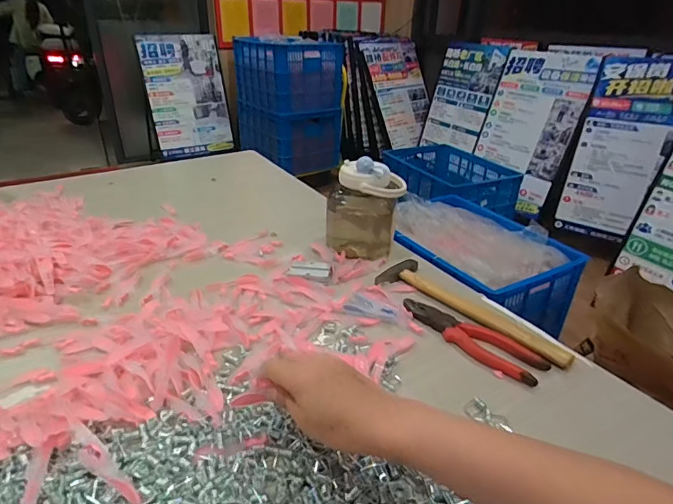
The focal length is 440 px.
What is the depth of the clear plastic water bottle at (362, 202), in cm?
73.4
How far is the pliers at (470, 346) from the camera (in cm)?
55.4
